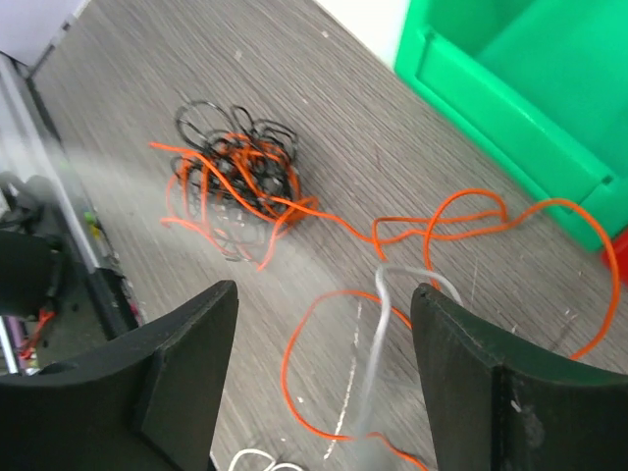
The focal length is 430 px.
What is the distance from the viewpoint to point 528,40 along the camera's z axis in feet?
0.659

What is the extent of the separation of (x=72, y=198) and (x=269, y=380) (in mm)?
245

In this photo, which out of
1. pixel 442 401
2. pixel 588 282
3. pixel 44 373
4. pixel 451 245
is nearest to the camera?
pixel 44 373

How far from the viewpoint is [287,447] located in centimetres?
22.1

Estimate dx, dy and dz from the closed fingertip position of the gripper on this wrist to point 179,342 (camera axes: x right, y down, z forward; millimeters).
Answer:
(-32, 4, -55)

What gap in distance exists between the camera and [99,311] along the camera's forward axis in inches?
12.04

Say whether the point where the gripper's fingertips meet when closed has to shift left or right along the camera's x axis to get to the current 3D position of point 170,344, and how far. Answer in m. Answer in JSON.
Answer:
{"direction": "left", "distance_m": 0.033}

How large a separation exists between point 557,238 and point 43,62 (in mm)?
526

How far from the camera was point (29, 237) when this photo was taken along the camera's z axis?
0.318 meters

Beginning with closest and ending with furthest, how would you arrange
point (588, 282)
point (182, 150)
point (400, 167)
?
point (588, 282), point (400, 167), point (182, 150)

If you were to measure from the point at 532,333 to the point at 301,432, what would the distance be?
12.4 cm

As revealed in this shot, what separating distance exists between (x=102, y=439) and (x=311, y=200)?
0.192 m

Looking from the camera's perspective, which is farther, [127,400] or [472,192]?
[472,192]

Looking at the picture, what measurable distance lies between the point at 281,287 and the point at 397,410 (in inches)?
3.61

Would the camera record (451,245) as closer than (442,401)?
No

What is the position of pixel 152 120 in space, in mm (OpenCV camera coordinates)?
(-125, -89, 334)

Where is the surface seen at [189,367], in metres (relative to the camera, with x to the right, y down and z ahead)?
(-0.029, 0.031, 0.101)

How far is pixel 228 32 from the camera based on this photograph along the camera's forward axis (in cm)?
31.2

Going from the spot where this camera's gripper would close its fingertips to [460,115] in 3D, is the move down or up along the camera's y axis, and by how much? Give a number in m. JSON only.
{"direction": "up", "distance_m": 0.071}

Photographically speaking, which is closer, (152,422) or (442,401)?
(152,422)

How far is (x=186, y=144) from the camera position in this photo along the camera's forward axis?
0.309 metres

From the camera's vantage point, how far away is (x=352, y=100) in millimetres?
247

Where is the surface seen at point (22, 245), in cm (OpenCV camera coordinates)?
(-20.8, 0.7, 30.7)

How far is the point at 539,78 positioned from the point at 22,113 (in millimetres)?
472

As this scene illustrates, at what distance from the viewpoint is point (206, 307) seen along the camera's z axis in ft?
0.381

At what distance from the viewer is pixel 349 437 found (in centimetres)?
20.6

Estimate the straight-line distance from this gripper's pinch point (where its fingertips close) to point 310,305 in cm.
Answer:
8.5
